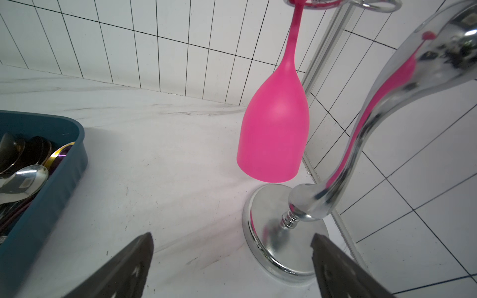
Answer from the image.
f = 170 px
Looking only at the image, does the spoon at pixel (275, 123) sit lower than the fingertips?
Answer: nope
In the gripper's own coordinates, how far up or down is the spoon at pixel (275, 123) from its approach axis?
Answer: up 3.3 cm
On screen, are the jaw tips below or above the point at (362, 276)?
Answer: above
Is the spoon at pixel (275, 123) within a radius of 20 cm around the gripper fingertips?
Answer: yep
